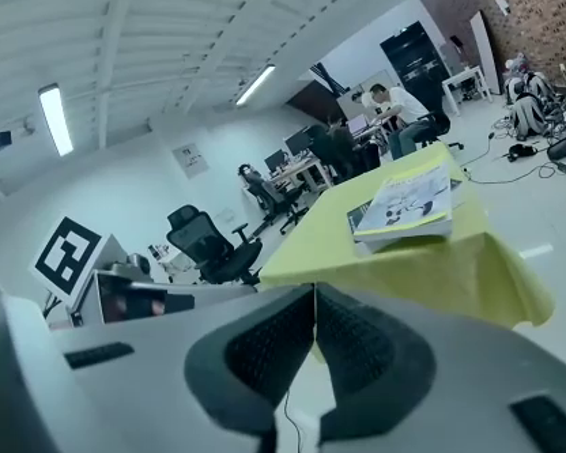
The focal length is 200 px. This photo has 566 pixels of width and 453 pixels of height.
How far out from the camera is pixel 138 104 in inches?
103.66

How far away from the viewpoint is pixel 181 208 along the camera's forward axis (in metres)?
2.164

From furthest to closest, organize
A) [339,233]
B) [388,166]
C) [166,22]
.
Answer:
[166,22]
[388,166]
[339,233]

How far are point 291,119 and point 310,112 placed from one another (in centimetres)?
59.0

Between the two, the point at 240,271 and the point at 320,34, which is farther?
the point at 320,34

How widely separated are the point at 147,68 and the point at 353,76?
5.100 metres

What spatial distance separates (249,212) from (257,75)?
8.465ft

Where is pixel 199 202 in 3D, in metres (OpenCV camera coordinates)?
(-1.479, -0.396, 3.566)

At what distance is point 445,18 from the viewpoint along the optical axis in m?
2.458

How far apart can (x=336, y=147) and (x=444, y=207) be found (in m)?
2.067

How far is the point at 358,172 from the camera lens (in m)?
2.232

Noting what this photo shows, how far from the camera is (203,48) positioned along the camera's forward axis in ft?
7.289

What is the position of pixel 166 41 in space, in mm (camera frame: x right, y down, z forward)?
(-1525, -2125, 1757)

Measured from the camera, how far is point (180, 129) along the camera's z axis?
3520 mm

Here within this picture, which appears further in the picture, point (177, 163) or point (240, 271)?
point (177, 163)

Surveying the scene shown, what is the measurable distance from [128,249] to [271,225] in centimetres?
242.5

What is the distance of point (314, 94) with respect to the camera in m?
4.835

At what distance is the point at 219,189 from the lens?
12.404 feet

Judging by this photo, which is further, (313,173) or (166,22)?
(313,173)

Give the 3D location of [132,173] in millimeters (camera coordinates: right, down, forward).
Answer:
(-2521, -769, 3038)

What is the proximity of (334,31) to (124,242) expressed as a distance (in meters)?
5.166

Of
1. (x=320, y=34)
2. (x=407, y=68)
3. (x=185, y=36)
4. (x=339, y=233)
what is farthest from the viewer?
(x=407, y=68)

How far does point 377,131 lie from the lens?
237.4 cm
